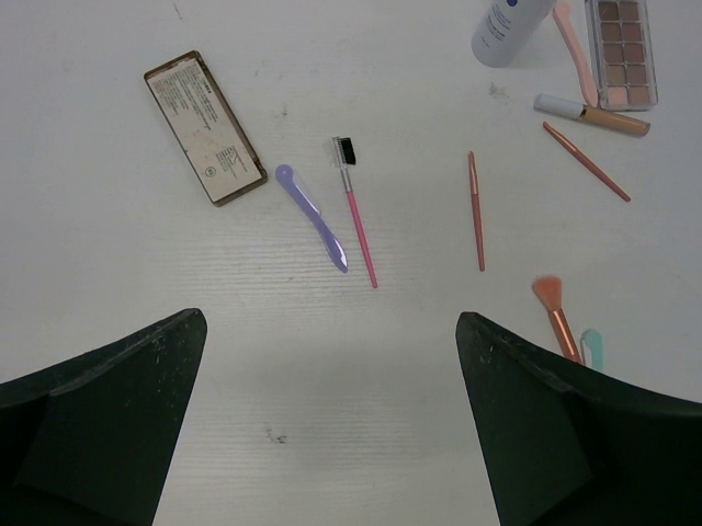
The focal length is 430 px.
The distance separating the palette at [618, 22] from the fingertips is 0.436 metres.
